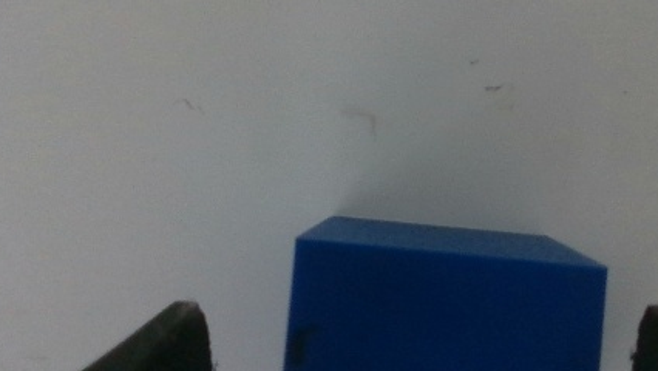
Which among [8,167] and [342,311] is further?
[8,167]

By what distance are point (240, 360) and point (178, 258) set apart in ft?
0.094

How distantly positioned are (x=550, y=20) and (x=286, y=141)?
69mm

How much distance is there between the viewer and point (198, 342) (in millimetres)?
114

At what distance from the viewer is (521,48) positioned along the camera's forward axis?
162 mm

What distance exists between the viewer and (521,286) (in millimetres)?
113

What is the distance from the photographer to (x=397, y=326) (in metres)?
0.115

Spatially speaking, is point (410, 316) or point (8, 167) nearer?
point (410, 316)

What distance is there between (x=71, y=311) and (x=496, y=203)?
0.105 m

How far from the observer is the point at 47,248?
176 millimetres

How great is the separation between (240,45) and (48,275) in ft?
0.238

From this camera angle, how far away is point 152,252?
173 mm

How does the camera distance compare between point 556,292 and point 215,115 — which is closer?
point 556,292

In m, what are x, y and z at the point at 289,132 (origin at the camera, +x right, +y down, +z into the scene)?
(-0.009, -0.013, 0.169)

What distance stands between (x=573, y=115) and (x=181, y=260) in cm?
10.0

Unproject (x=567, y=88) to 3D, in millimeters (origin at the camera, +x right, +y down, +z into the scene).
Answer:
(56, -23, 161)

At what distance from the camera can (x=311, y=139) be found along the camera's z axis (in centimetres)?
16.8

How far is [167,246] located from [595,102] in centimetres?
10.8

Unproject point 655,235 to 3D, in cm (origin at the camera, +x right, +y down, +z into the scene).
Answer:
(7.6, 1.2, 15.9)

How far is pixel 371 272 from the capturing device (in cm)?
11.6

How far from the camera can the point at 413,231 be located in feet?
0.483
